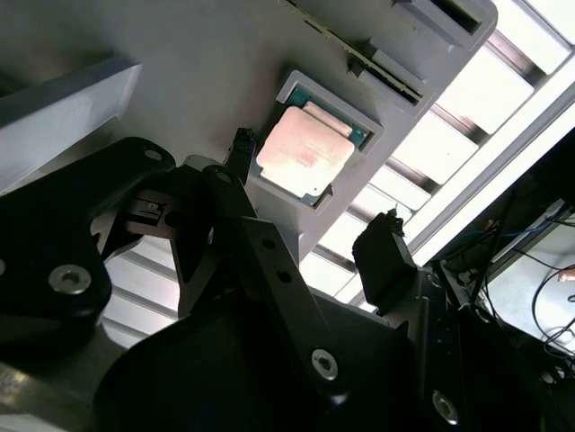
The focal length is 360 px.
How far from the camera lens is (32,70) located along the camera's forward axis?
185mm

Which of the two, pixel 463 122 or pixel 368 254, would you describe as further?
pixel 463 122

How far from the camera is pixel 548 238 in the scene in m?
1.121

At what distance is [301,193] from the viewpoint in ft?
0.676

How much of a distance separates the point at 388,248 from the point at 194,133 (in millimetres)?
127

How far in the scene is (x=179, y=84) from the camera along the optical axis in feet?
0.616

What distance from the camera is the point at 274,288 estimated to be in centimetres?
7.5

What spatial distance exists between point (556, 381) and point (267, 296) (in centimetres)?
210.0

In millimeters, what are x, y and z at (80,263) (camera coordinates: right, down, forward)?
(-37, 9, 64)

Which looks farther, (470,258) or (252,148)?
(470,258)

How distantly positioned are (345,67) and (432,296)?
4.94 inches

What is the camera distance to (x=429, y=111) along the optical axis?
19.9cm

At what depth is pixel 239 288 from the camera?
0.082m

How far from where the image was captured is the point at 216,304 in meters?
0.076

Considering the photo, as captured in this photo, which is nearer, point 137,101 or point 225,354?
point 225,354

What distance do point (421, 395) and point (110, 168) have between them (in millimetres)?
86

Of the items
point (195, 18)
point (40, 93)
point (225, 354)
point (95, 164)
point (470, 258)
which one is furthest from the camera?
point (470, 258)

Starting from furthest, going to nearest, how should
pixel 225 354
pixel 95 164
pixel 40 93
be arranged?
1. pixel 40 93
2. pixel 95 164
3. pixel 225 354

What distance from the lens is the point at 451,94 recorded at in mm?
195

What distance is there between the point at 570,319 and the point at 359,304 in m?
1.490

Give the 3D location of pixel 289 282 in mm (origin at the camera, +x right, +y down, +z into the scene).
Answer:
(1, 15, 80)

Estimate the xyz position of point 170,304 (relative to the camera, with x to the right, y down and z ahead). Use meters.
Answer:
(-0.093, 0.072, 0.286)

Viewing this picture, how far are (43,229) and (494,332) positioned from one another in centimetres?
11.4
